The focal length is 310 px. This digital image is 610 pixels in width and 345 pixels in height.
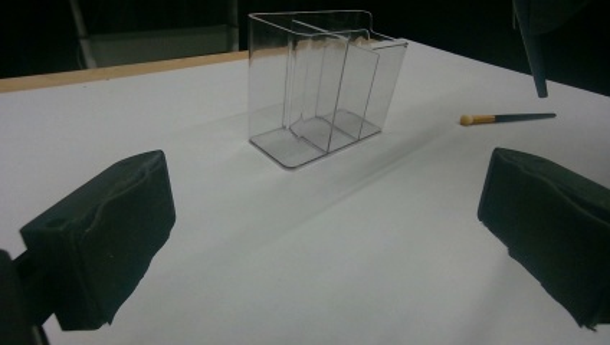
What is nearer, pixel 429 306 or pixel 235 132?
pixel 429 306

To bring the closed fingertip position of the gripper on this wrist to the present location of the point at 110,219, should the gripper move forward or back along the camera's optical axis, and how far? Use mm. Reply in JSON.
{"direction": "back", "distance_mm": 52}

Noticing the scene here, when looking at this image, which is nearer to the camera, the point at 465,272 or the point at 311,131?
the point at 465,272

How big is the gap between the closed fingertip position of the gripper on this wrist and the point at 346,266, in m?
0.079

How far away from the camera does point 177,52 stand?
5.871ft

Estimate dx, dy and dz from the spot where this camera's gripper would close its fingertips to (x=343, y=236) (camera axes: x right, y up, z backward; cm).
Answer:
(1.4, -3.4, -8.1)

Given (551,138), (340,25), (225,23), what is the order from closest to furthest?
(340,25)
(551,138)
(225,23)

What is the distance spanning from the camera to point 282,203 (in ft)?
0.699

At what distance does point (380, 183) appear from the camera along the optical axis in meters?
0.244

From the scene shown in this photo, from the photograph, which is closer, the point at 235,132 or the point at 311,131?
the point at 311,131

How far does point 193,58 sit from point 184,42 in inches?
61.02

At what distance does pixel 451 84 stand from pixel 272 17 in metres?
0.355

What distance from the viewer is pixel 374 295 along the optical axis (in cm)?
16.1

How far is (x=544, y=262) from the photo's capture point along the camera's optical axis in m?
0.068

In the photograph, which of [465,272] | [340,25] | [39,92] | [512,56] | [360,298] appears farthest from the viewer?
[512,56]

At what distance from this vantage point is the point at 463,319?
0.155m

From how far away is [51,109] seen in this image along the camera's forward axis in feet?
0.930

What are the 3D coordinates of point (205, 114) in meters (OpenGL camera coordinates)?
(-0.098, 0.057, -0.309)

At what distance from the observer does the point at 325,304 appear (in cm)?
15.4

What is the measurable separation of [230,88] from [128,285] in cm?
32.8

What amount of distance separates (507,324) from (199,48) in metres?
2.051

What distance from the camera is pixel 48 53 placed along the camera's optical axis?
1453mm

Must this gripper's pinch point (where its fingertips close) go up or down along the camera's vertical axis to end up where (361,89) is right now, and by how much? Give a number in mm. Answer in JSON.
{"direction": "up", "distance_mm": 73}

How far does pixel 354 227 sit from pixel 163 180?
5.69 inches

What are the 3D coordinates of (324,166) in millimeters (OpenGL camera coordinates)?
(17, 5, -256)

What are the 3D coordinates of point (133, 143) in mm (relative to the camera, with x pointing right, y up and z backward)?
(-140, 24, -254)

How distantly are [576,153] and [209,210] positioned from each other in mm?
376
